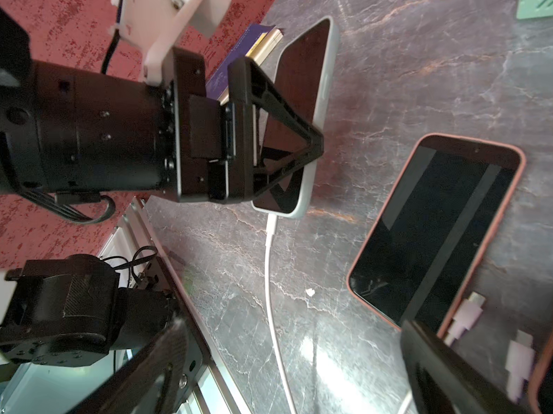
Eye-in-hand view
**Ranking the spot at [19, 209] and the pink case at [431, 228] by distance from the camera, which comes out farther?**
the spot at [19, 209]

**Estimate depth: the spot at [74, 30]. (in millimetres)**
396 mm

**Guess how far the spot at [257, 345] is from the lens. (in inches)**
9.4 in

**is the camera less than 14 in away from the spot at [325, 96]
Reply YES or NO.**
YES

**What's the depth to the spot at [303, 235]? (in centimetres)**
25.0 cm

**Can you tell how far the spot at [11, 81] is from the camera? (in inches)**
3.7 in

